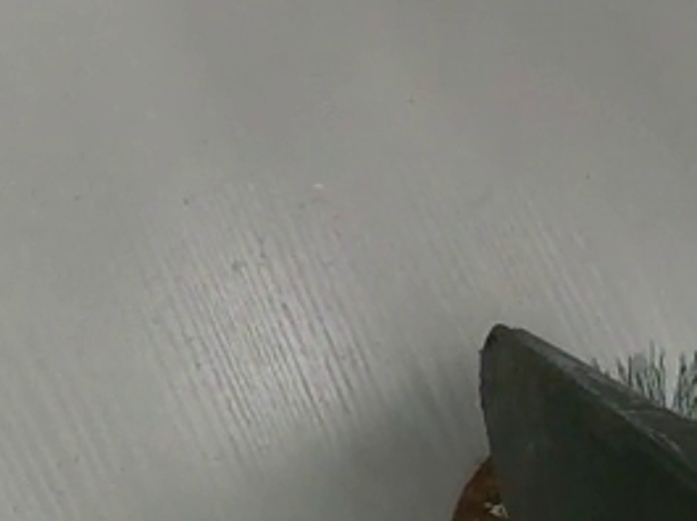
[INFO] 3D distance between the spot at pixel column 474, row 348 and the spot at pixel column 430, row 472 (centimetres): 4.8
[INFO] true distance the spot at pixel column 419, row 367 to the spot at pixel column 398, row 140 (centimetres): 8.2
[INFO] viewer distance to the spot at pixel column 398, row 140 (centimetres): 38.2
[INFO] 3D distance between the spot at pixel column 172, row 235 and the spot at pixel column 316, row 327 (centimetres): 6.0
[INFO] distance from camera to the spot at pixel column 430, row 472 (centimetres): 37.3
